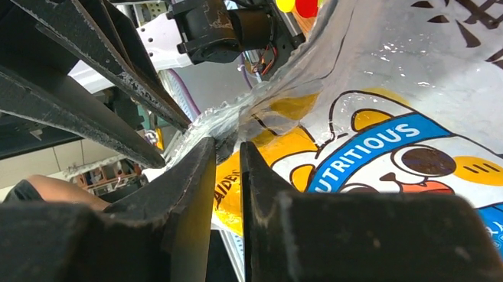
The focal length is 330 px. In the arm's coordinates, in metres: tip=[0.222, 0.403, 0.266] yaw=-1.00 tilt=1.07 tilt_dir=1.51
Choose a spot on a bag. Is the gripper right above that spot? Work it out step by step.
Bag: at (411, 105)
Going straight down, the gripper lands at: (227, 144)
Error right in the picture ≈ 0.052 m
Error up in the picture ≈ 0.022 m
Picture right, in the arm's axes = (cos(yaw), sin(yaw)) = (cos(-1.00), sin(-1.00)) = (0.540, -0.841)
Picture up, in the arm's axes = (-sin(yaw), cos(yaw)) = (0.841, 0.540)
Move = error right · picture right + error up · picture up = 0.052 · (0.540, -0.841) + 0.022 · (0.841, 0.540) = (0.047, -0.032) m
Target = tip + move = (0.222, 0.403) + (0.047, -0.032) = (0.269, 0.371) m
Length of the move = √(0.047² + (-0.032)²) = 0.057 m
Lined up (within 0.02 m)? 0.057 ≥ 0.02, so no
